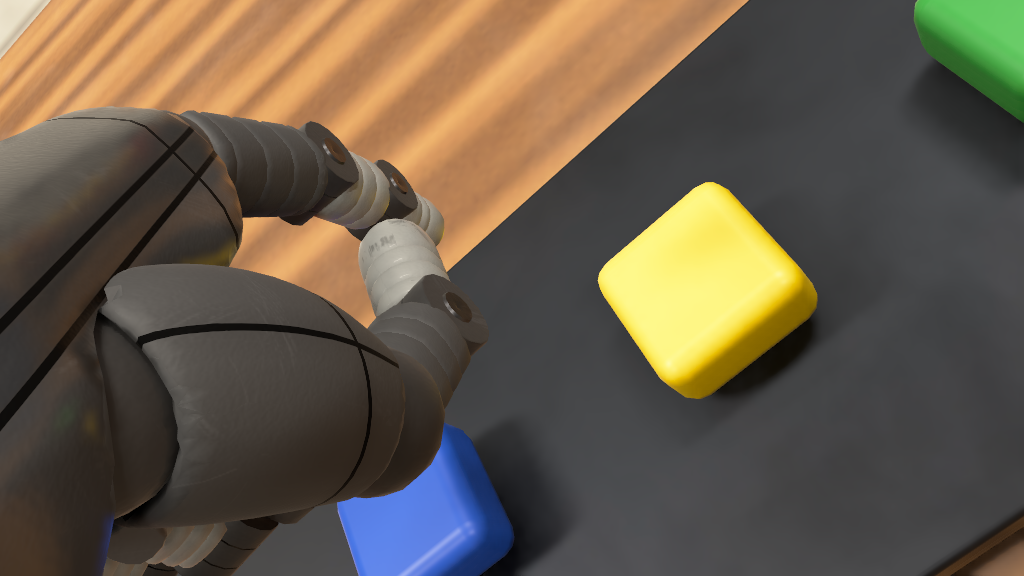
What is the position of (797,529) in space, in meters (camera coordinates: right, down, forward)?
(0.066, 0.056, 0.200)

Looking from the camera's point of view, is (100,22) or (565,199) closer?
(565,199)

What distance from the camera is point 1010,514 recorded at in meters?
0.18

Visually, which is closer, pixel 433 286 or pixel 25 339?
pixel 25 339

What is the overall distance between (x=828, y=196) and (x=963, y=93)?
0.132ft

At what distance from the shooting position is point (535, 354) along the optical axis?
26.1 centimetres

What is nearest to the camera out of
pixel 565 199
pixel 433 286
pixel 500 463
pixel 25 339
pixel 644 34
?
pixel 25 339

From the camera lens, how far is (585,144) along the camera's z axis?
0.977 ft

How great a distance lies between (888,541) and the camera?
0.19 meters

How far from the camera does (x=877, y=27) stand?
23.7 centimetres

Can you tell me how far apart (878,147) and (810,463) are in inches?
3.30

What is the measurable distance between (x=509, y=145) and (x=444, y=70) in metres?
0.06

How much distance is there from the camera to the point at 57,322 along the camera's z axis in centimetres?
6.7

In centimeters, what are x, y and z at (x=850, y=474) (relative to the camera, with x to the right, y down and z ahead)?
(7.7, 4.3, 19.8)

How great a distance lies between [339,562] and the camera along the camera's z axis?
273 millimetres

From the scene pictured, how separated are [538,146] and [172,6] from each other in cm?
33.2

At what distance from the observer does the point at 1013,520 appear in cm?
17.8

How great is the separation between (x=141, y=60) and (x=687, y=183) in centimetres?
40.2

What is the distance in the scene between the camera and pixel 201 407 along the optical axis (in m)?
0.07

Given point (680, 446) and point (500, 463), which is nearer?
point (680, 446)

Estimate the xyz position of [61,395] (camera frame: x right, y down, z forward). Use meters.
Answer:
(-0.033, 0.008, 0.063)

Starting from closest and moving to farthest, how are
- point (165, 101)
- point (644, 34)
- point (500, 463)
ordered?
point (500, 463), point (644, 34), point (165, 101)

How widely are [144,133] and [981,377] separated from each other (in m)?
0.17
